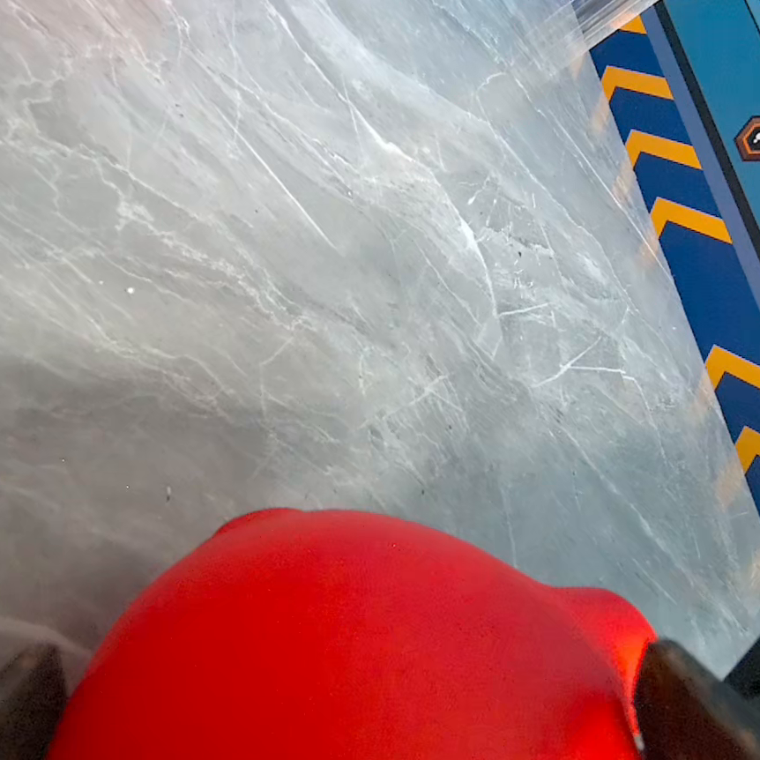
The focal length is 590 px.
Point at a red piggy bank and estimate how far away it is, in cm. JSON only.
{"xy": [346, 705], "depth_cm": 7.1}
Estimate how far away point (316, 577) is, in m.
0.09
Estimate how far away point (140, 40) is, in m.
0.20
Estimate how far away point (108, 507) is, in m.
0.14
